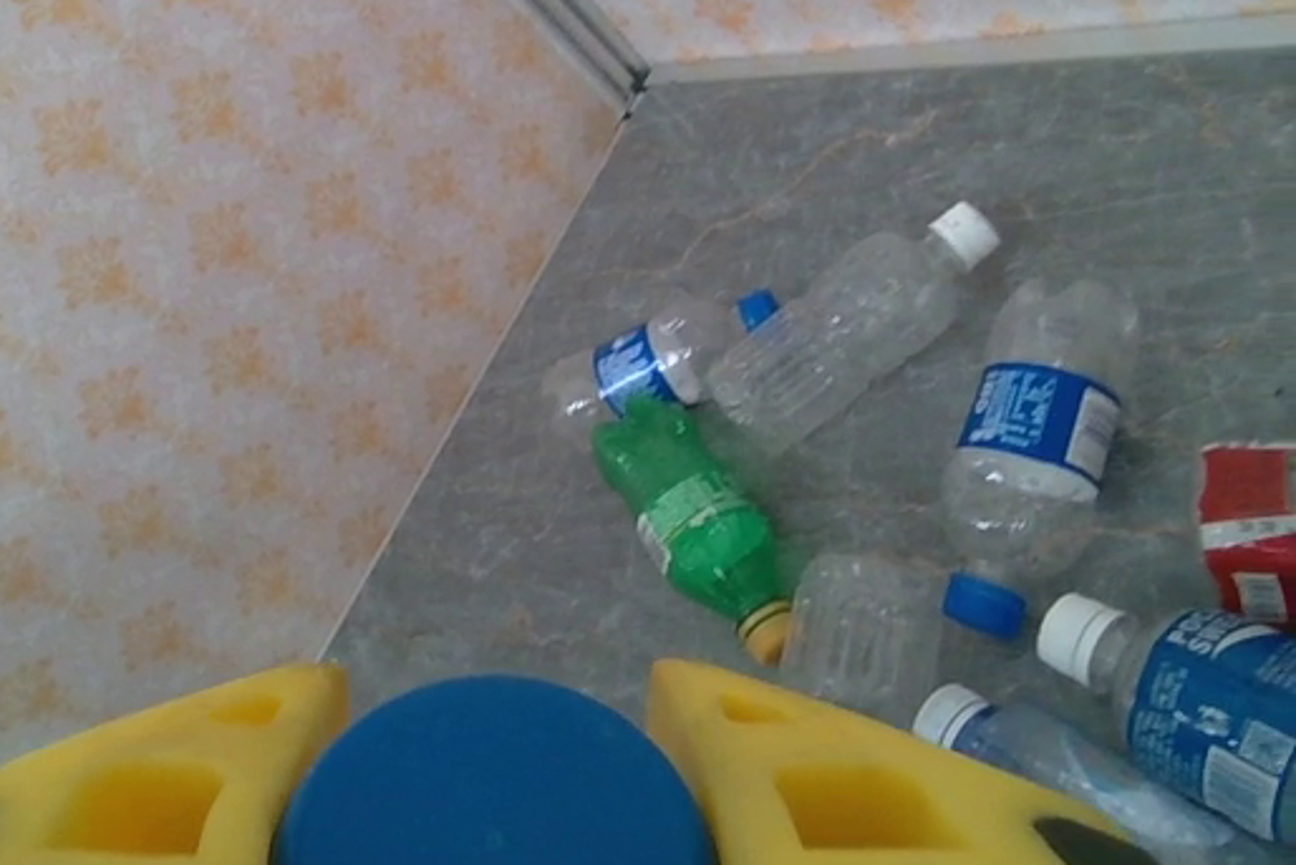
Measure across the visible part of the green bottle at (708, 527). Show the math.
Physical span: about 5.6 cm
Endpoints: (659, 564), (746, 499)
Apparent span = sqrt((746 - 659)^2 + (564 - 499)^2) = 109 px
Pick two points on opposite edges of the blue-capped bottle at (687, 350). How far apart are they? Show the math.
Physical span: about 15.2 cm
Endpoints: (556, 423), (774, 302)
Apparent span = sqrt((774 - 556)^2 + (423 - 302)^2) = 249 px
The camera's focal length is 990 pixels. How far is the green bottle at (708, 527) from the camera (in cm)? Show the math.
Distance from the camera = focal length * physical span / apparent span = 990 * 5.6 / 109 = 50.9 cm
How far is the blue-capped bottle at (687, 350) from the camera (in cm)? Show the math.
Distance from the camera = focal length * physical span / apparent span = 990 * 15.2 / 249 = 60.4 cm
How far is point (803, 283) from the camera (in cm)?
61.4
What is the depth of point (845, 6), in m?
0.69
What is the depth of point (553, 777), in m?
0.07
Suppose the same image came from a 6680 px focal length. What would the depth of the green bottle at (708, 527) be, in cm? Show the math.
Distance from the camera = focal length * physical span / apparent span = 6680 * 5.6 / 109 = 343.2 cm
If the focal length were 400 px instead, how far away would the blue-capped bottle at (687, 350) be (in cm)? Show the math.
Distance from the camera = focal length * physical span / apparent span = 400 * 15.2 / 249 = 24.4 cm
